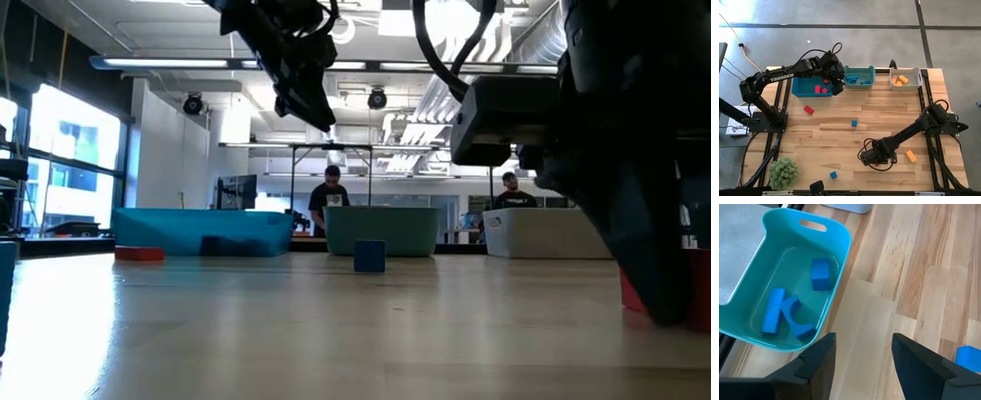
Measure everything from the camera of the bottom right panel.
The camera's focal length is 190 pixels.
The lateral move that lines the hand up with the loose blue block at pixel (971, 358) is seven inches right.
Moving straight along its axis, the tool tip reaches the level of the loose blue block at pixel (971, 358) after five inches.
